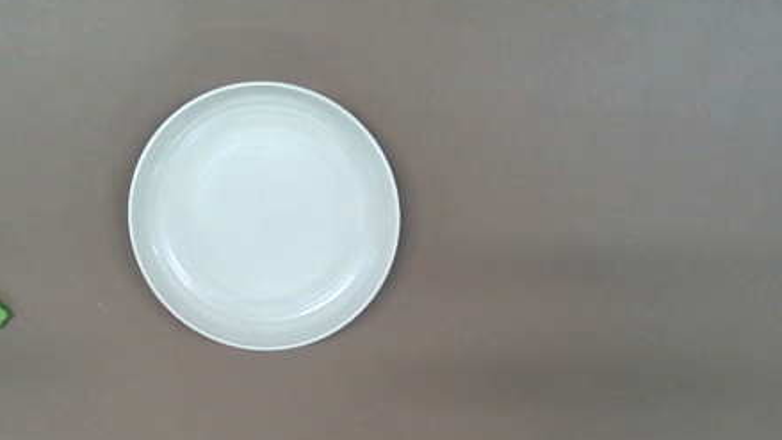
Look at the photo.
For a two-finger grasp, how wide is the beige plate?
(a) 1.612 m
(b) 0.199 m
(c) 0.803 m
(d) 0.400 m
b
Where along the depth axis is the beige plate, counting from the camera?
(a) 0.930 m
(b) 1.647 m
(c) 0.525 m
(d) 0.296 m
c
